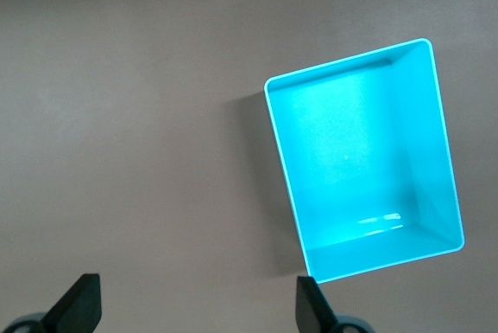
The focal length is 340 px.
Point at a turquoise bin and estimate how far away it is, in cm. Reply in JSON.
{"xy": [358, 120], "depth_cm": 58.2}
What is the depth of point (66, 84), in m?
0.583
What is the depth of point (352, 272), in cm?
51.3
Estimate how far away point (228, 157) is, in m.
0.596
